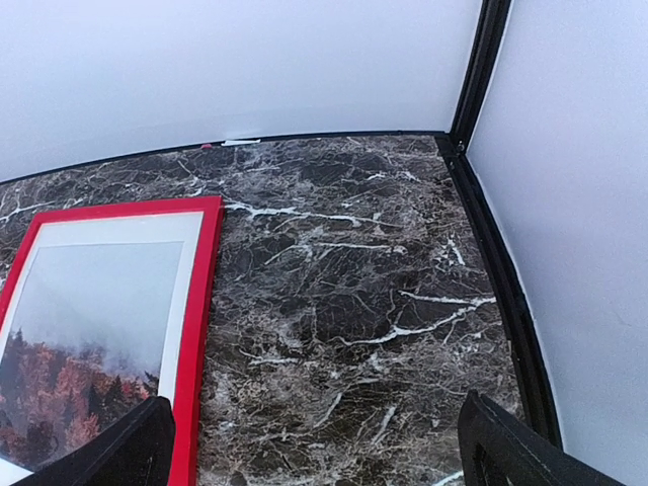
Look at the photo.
Please report the distance between the lens and the spot at pixel (227,331). Report lengths in centimetres. Leave out the unit.
Answer: 35.2
what is distance between the spot at pixel (129,242) and the spot at pixel (492,99)
Report lengths in centimetres. Leave out the unit.
Answer: 56.2
Distance of the spot at pixel (492,99) from the lens? Report lengths in centimetres. Leave out the unit.
Answer: 45.6
